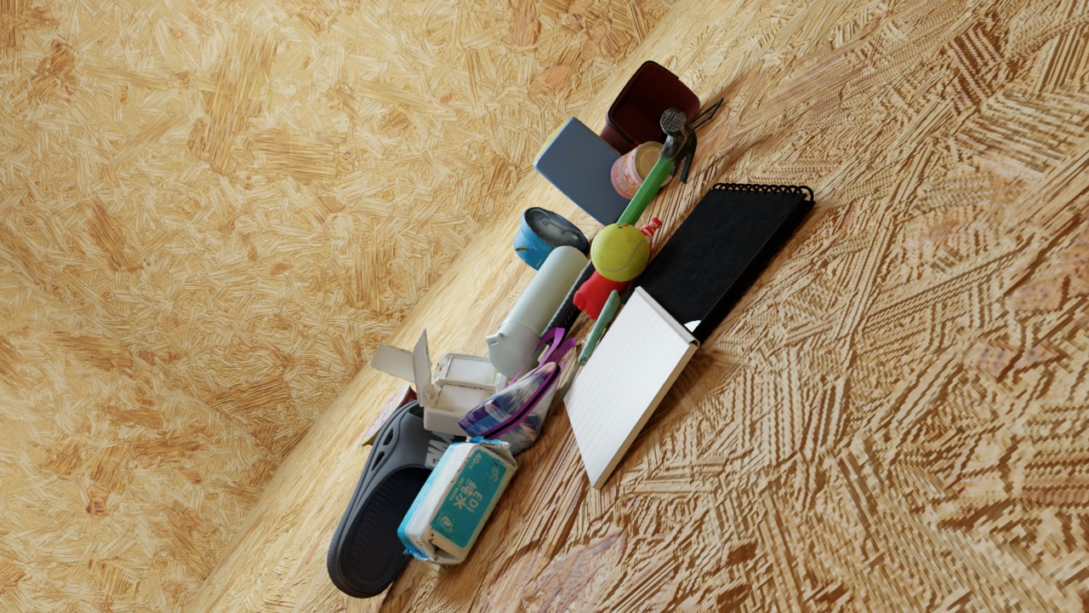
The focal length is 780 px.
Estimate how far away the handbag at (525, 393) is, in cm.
89.7
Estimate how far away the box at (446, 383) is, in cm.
98.9
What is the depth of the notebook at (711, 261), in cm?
75.1
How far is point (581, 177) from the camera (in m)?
1.208
